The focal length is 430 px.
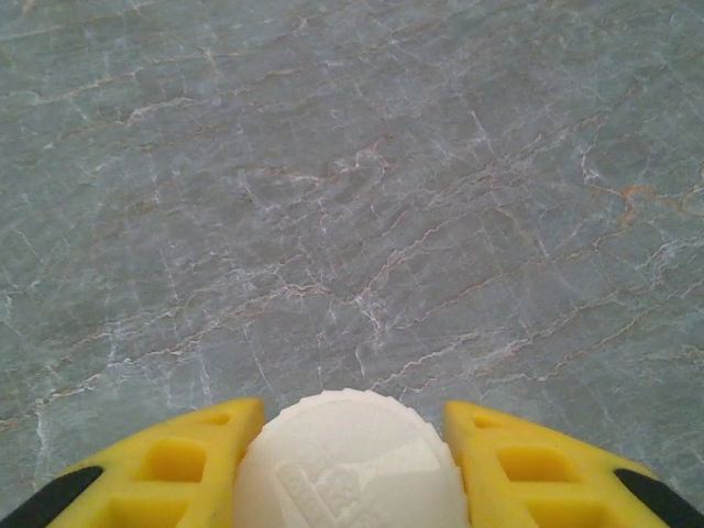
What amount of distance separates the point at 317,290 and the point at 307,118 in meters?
0.11

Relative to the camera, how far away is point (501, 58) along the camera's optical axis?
0.896 feet

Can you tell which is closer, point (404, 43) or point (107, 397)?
point (107, 397)

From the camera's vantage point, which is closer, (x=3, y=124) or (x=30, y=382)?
(x=30, y=382)

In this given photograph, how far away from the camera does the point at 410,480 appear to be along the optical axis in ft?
0.24

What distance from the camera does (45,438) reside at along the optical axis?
17.7 centimetres

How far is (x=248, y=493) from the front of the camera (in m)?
0.07

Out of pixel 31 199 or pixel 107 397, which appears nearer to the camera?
pixel 107 397

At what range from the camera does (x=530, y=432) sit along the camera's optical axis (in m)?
0.07

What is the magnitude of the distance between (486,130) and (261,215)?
0.14 metres

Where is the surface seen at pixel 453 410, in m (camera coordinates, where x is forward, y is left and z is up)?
(0.084, -0.019, -0.029)

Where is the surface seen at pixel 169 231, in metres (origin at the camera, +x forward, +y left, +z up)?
(0.221, 0.096, 0.015)

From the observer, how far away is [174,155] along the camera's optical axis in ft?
0.80

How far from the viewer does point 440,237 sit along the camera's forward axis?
0.21 meters

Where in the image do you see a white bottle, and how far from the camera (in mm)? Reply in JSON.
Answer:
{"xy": [348, 484], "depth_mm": 72}

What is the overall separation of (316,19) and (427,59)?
8.6 cm

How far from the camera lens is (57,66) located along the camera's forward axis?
0.28 meters

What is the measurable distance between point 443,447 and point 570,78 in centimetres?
26.3
